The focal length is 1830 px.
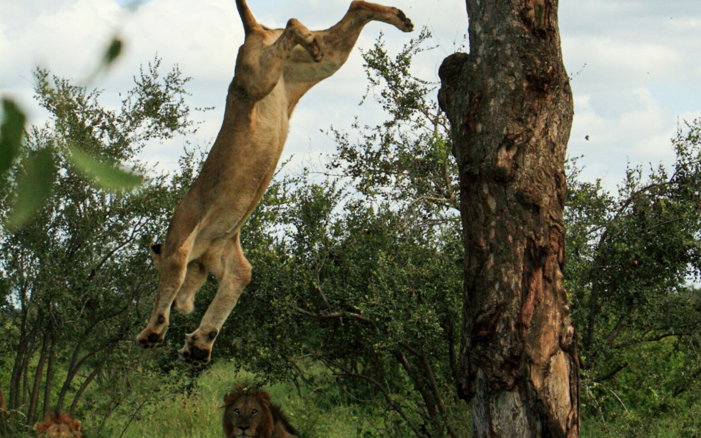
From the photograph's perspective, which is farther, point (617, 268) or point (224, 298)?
point (617, 268)

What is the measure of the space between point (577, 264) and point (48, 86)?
1453cm

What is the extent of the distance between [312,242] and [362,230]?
21.6 inches

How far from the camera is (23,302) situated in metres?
2.57

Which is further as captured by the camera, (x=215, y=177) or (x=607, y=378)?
(x=607, y=378)

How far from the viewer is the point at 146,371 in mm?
19008

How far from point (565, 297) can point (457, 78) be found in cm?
154

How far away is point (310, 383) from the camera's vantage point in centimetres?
1940

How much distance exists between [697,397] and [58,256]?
11.0 m

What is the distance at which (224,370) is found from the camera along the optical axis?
30.5m

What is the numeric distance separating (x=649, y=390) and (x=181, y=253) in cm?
821

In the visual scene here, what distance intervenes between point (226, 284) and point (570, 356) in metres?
2.47

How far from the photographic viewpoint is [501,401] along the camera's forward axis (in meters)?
10.1

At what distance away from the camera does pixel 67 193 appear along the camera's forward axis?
2.01m

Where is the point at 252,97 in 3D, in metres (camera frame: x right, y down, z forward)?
(-0.54, -0.68, 10.17)

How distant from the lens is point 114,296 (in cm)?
1952

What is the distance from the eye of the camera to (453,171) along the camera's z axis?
58.8ft

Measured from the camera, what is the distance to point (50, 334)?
20.0 meters

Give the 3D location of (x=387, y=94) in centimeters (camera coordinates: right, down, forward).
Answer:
(36, -120, 1775)

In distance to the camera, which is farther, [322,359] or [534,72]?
[322,359]

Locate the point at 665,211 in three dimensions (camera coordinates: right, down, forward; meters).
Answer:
(2.96, -0.07, 17.25)
